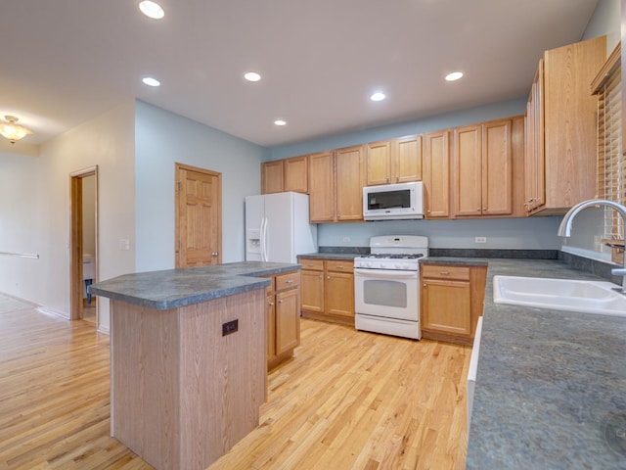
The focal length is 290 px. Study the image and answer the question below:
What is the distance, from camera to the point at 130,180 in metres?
3.22

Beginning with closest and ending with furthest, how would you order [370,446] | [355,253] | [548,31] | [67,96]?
[370,446] < [548,31] < [67,96] < [355,253]

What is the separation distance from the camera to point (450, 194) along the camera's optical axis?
3455 mm

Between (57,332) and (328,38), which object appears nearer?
(328,38)

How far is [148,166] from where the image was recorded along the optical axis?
330 cm

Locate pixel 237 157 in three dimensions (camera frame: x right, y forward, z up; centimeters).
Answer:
(-115, 446, 118)

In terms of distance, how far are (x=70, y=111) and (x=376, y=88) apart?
3572 millimetres

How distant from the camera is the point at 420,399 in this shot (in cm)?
213

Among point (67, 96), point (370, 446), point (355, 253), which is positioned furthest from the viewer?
point (355, 253)

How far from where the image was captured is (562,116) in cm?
176

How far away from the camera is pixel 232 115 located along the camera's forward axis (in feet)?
12.0

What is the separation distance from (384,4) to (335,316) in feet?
10.8

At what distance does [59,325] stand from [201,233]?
2.28 m

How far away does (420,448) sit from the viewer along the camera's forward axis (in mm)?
1658

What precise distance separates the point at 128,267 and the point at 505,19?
4.06 meters

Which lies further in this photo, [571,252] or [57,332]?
[57,332]

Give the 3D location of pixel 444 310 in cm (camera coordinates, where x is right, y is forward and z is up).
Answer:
(144, 321, -83)

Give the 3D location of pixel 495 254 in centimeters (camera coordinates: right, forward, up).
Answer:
(215, 346, -22)

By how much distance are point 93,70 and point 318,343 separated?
342 cm

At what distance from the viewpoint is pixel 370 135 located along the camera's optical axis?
4.23 metres

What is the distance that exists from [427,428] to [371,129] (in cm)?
362

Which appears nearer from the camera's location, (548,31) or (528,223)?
(548,31)

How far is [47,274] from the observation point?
4.66m
